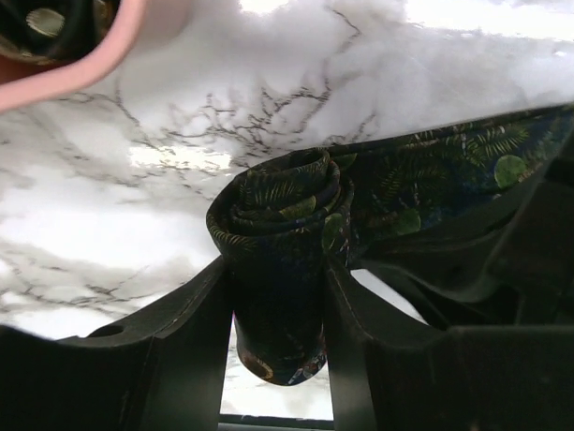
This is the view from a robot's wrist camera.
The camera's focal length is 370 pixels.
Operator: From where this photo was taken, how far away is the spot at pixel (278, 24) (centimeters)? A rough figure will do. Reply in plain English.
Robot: Looks like 15 cm.
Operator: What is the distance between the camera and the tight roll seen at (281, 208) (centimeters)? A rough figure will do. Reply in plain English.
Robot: Its depth is about 12 cm.
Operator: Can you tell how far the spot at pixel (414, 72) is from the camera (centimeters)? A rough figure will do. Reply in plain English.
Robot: Roughly 16 cm from the viewpoint.
